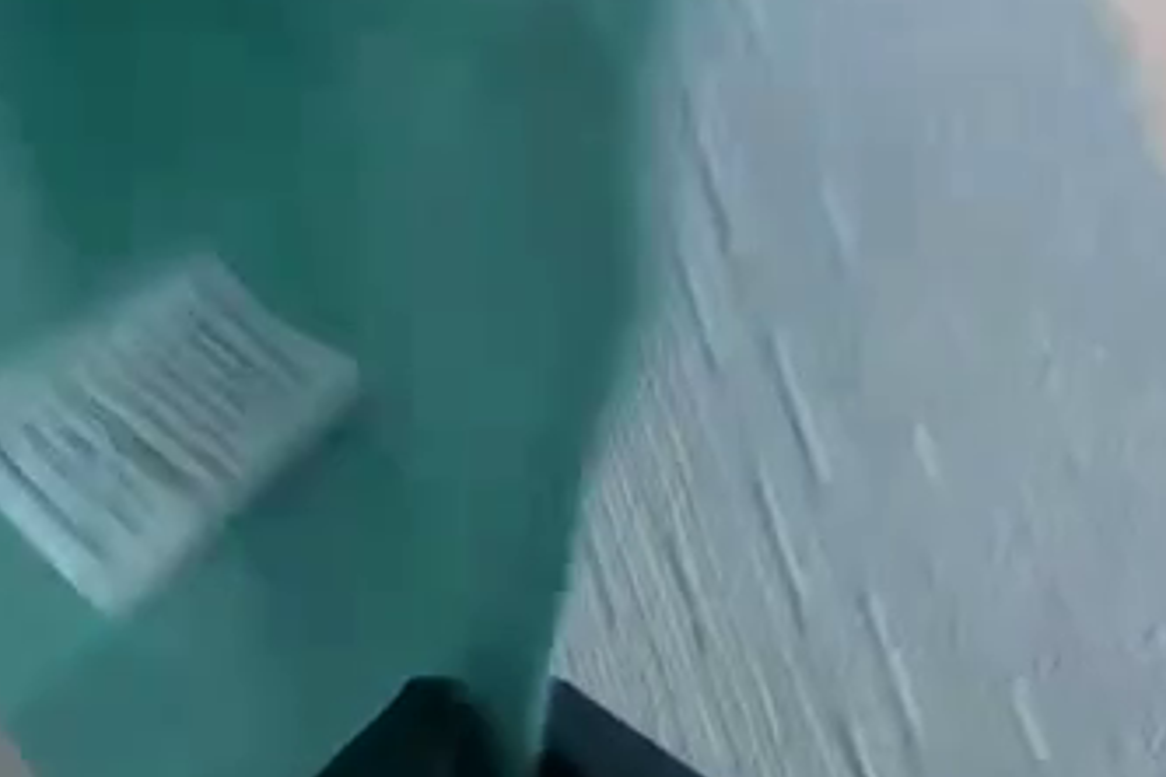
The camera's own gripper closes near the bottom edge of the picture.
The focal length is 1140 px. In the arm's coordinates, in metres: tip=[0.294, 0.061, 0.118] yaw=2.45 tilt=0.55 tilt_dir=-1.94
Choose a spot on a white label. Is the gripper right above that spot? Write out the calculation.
White label: at (145, 421)
Spot straight below the gripper: (581, 742)
Offset right in the image ≈ -0.088 m
Offset up in the image ≈ 0.065 m
Image right, in the arm's axes = (cos(yaw), sin(yaw)) = (cos(2.45), sin(2.45)) = (-0.770, 0.638)
Image up, in the arm's axes = (-sin(yaw), cos(yaw)) = (-0.638, -0.770)
Move = offset right · image right + offset up · image up = -0.088 · (-0.770, 0.638) + 0.065 · (-0.638, -0.770) = (0.026, -0.106) m
New position = tip + move = (0.294, 0.061) + (0.026, -0.106) = (0.320, -0.045) m
Length of the move = √(0.026² + (-0.106)²) = 0.109 m
Lined up (within 0.02 m)? 0.109 ≥ 0.02, so no
